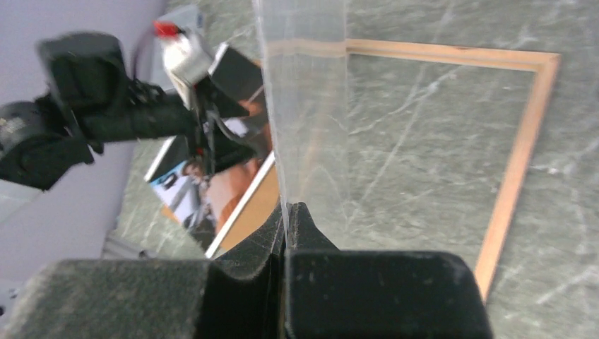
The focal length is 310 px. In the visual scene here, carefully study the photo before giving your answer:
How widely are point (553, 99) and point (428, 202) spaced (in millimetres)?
222

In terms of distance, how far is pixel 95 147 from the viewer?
0.344 metres

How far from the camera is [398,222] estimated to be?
497mm

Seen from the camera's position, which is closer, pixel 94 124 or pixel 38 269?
pixel 94 124

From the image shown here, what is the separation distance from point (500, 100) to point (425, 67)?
126 mm

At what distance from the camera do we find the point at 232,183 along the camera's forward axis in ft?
2.154

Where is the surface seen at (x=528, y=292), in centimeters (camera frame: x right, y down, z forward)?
(30.1, 16.8, 41.0)

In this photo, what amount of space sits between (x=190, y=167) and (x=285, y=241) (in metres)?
0.683

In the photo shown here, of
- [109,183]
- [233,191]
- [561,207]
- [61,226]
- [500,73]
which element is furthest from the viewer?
[109,183]

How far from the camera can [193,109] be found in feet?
1.182

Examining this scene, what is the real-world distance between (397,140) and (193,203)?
471mm

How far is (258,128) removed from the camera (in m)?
0.644

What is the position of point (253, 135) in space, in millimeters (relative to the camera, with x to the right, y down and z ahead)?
(-110, -68, 649)

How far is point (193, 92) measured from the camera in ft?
1.133

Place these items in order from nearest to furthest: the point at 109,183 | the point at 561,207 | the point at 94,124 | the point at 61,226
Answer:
1. the point at 94,124
2. the point at 561,207
3. the point at 61,226
4. the point at 109,183

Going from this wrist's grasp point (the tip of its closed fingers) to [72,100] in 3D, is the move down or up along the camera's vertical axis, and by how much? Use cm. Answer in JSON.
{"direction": "up", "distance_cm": 8.6}

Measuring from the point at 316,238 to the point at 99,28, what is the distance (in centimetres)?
89.5

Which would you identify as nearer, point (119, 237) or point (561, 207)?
point (561, 207)

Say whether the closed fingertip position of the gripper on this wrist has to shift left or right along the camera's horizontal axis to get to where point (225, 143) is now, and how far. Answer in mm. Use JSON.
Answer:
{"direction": "left", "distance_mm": 95}

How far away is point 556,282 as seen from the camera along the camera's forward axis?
1.305 ft

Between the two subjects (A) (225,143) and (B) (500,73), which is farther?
(B) (500,73)

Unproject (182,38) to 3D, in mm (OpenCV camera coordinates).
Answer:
(-127, -134, 315)

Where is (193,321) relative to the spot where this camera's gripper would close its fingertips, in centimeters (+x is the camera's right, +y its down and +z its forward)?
(-0.5, -0.3, -11.9)

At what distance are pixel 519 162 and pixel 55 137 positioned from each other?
57.0 centimetres

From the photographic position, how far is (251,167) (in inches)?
25.17

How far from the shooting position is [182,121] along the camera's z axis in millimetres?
367

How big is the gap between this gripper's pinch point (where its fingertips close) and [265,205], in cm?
47.3
